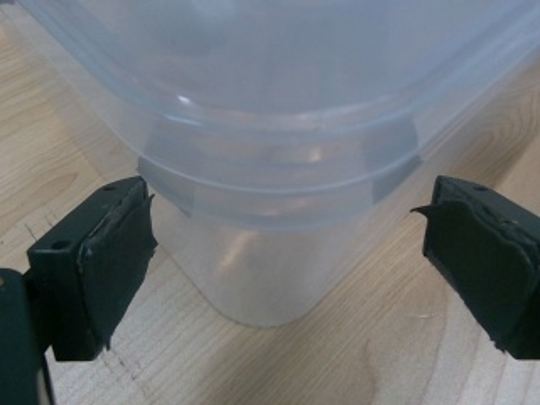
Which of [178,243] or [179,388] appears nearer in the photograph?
[179,388]

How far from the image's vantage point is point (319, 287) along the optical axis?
15.1 cm

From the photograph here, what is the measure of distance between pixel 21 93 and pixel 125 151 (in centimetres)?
9.0

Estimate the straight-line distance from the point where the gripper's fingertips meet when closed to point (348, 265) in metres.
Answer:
0.059

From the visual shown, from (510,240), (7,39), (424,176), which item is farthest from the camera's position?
(7,39)

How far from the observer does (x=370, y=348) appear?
0.459 ft

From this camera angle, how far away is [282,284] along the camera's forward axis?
0.149 meters

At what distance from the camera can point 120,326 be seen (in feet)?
0.465

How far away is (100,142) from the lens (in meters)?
0.190

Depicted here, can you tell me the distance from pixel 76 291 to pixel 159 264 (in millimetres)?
92

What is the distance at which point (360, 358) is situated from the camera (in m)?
0.138

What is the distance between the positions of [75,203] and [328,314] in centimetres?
12.7

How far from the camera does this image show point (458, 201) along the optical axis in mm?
84

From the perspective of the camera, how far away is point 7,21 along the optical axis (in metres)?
0.260

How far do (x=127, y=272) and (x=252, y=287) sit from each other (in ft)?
0.241

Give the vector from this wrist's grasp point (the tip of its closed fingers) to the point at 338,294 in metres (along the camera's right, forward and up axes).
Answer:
(0.020, 0.039, -0.036)

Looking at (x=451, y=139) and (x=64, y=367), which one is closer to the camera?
(x=64, y=367)

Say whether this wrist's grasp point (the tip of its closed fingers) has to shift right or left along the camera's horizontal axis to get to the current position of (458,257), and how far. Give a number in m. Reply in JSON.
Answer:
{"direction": "right", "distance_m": 0.035}

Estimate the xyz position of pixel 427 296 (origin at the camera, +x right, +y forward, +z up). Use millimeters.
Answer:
(65, 152, -39)

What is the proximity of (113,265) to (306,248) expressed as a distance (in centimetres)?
9.6

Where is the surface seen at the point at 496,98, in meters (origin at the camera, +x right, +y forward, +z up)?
(0.135, 0.219, 0.062)

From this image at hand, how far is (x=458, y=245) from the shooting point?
0.275ft

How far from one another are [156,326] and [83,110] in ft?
0.427

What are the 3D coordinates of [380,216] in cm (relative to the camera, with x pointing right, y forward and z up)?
(5.1, 16.9, -0.7)

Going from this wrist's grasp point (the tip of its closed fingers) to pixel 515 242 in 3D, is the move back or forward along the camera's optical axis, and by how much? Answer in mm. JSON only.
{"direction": "back", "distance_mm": 41}

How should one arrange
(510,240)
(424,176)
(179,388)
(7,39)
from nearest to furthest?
1. (510,240)
2. (179,388)
3. (424,176)
4. (7,39)

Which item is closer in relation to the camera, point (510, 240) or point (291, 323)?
point (510, 240)
